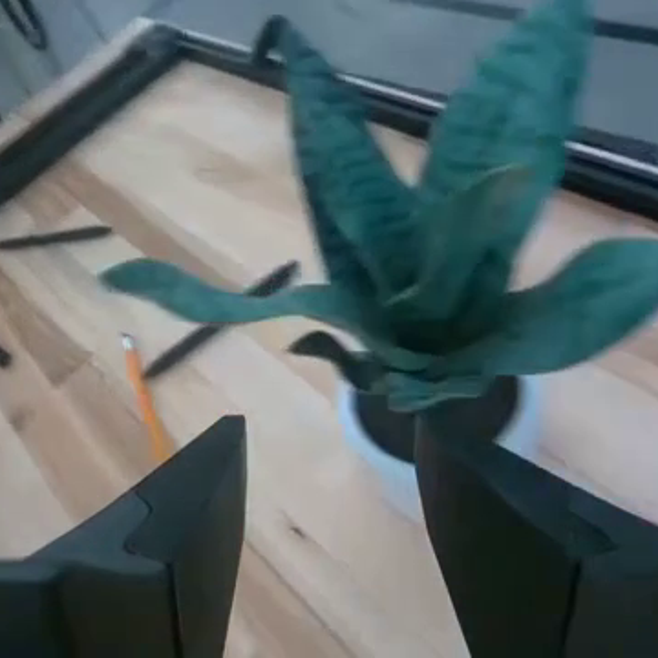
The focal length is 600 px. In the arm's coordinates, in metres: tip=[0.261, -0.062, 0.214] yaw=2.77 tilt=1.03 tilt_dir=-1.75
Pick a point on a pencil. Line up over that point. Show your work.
Pencil: at (148, 404)
Going straight down, the gripper lands at: (445, 644)
Gap right in the picture ≈ -0.185 m
Gap up in the picture ≈ 0.166 m
Picture right, in the arm's axes = (cos(yaw), sin(yaw)) = (cos(2.77), sin(2.77)) = (-0.932, 0.363)
Picture up, in the arm's axes = (-sin(yaw), cos(yaw)) = (-0.363, -0.932)
Move = gap right × picture right + gap up × picture up = -0.185 × (-0.932, 0.363) + 0.166 × (-0.363, -0.932) = (0.112, -0.222) m
Goal = tip + move = (0.261, -0.062) + (0.112, -0.222) = (0.373, -0.284) m
Length of the move = √(0.112² + (-0.222)²) = 0.249 m
Lined up already (within 0.02 m)? 0.249 ≥ 0.02, so no
